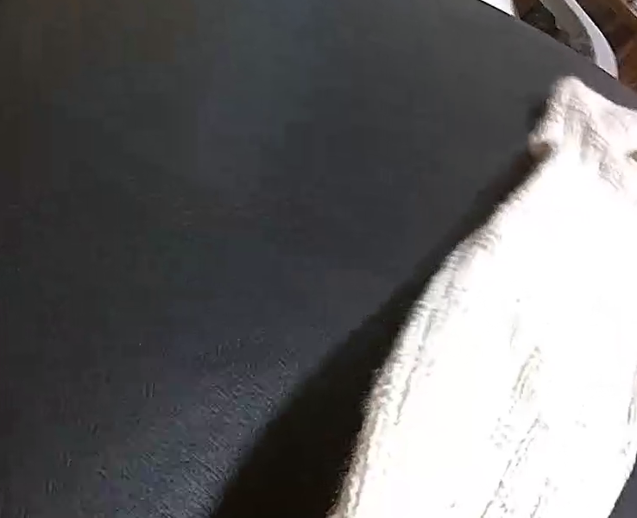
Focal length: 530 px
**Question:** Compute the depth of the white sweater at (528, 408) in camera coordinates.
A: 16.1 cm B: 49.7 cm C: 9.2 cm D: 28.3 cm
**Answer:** A: 16.1 cm

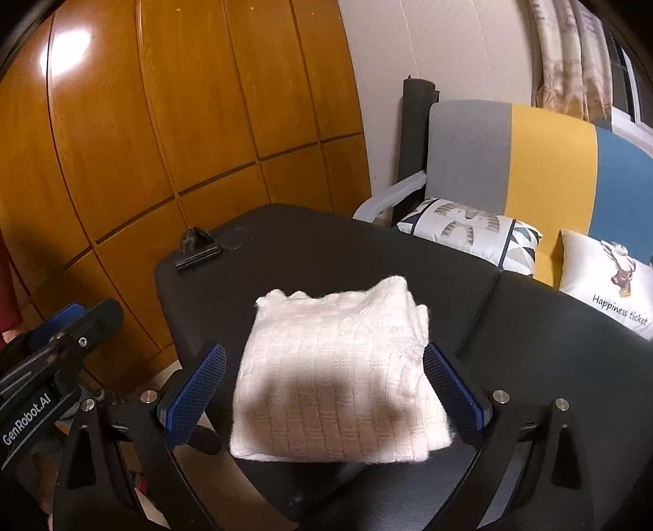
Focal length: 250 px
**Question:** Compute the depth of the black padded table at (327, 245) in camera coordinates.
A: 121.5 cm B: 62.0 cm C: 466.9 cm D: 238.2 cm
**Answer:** B: 62.0 cm

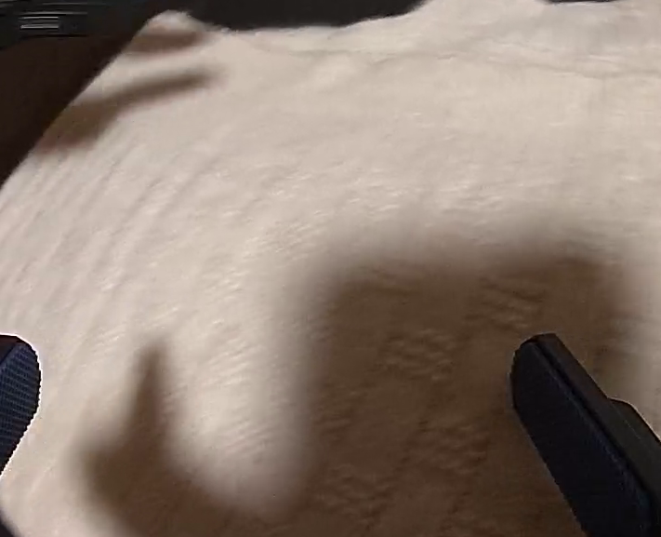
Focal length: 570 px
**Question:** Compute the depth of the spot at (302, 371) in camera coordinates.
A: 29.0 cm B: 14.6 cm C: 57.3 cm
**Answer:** B: 14.6 cm

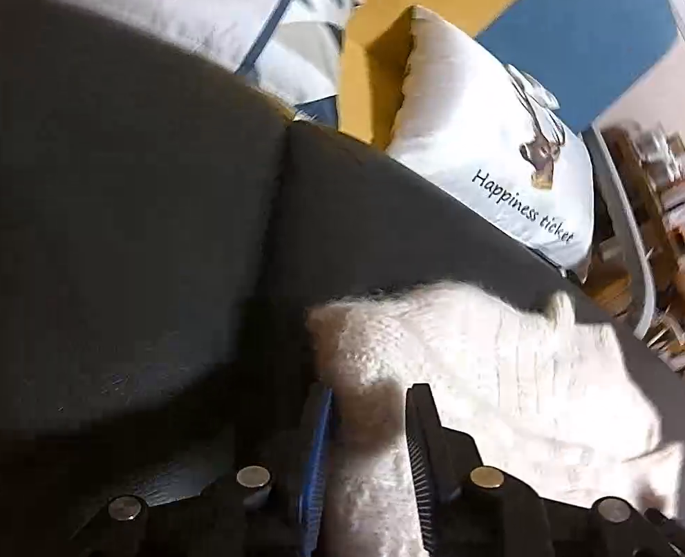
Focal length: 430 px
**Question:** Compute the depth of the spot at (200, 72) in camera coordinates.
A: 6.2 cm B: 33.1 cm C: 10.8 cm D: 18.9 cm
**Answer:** D: 18.9 cm

